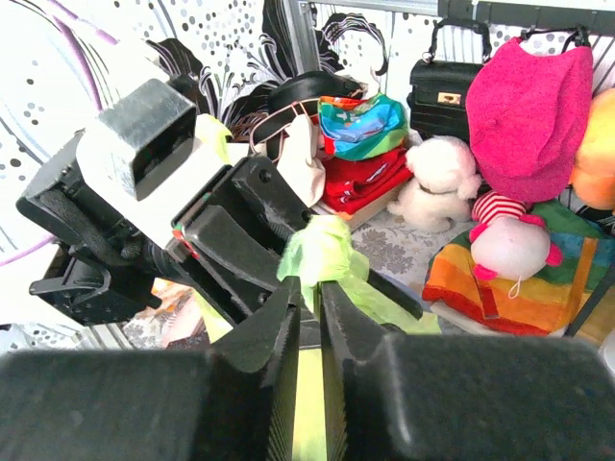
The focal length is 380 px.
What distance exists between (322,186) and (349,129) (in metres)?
0.14

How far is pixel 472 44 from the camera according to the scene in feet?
2.04

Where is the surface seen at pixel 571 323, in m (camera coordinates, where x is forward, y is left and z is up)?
(0.579, -0.412, -0.137)

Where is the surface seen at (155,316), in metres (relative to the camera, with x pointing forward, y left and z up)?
(0.829, 0.343, -0.180)

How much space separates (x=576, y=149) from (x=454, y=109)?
0.695 ft

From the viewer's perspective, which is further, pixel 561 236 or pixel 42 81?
pixel 561 236

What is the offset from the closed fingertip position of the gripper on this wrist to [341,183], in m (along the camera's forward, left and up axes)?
(0.618, -0.067, 0.125)

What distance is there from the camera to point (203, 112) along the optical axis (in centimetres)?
83.5

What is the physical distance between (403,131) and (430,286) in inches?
14.63

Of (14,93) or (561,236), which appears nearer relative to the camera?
(14,93)

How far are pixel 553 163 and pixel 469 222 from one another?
26.7cm

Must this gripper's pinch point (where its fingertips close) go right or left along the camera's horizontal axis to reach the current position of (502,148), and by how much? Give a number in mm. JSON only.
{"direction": "right", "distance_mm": 289}

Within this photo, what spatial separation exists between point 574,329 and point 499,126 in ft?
1.10

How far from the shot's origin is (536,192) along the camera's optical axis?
0.60m

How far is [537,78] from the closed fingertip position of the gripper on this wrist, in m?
0.51

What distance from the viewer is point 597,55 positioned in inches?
20.90

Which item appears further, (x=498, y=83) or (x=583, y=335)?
(x=583, y=335)

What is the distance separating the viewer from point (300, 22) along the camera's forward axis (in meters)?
0.88

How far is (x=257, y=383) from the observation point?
50mm

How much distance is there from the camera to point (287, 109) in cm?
80.0

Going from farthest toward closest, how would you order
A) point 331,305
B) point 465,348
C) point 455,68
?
1. point 455,68
2. point 331,305
3. point 465,348

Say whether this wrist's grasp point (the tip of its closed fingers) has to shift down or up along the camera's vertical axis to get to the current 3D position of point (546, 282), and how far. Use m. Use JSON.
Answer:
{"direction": "down", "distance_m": 0.063}

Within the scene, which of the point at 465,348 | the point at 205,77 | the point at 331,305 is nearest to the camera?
the point at 465,348

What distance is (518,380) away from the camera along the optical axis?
0.106ft

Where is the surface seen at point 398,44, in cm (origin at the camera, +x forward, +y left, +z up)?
(75.6, -18.2, 39.0)

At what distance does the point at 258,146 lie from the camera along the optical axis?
82.9 centimetres

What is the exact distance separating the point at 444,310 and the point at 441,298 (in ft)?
0.07
